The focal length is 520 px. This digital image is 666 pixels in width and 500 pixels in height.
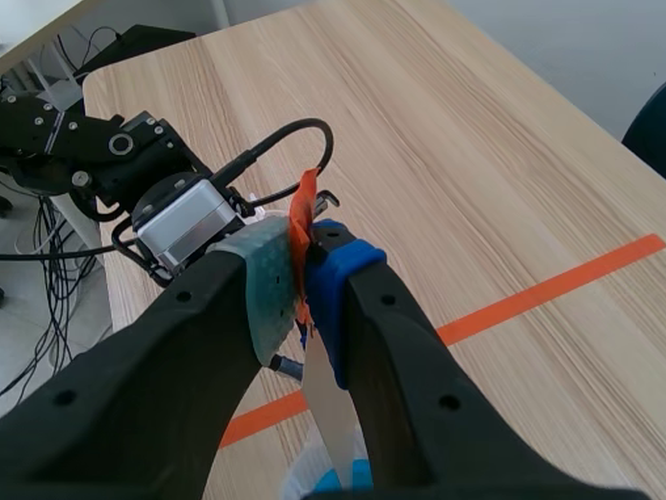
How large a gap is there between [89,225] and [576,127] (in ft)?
3.37

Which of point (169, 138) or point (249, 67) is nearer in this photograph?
point (169, 138)

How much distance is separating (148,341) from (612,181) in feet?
1.93

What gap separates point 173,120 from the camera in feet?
2.37

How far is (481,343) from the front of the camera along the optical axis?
1.525 feet

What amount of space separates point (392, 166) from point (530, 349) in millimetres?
267

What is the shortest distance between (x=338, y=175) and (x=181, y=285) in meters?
0.53

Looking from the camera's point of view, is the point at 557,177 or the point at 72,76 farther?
the point at 72,76

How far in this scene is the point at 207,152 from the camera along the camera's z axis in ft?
2.20

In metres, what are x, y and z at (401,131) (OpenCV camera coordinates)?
(0.087, -0.150, 0.644)

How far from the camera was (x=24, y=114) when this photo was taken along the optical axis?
33.8cm

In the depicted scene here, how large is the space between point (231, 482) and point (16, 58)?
88.3 cm

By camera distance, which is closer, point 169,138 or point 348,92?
point 169,138

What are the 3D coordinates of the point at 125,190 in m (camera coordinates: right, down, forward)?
(-0.144, -0.041, 0.358)

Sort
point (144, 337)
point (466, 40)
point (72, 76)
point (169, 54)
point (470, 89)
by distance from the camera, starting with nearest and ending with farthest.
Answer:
point (144, 337) → point (470, 89) → point (466, 40) → point (169, 54) → point (72, 76)

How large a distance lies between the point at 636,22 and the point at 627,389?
2.524 feet

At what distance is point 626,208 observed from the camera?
0.53m

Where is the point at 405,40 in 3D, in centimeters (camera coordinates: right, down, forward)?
(11.1, -32.0, 76.4)

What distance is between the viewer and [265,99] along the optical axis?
2.375 feet

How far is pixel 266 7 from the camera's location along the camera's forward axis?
1306 mm

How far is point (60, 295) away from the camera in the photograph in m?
1.46

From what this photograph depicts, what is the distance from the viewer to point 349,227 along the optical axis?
566 mm

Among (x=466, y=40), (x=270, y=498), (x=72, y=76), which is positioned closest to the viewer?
(x=270, y=498)
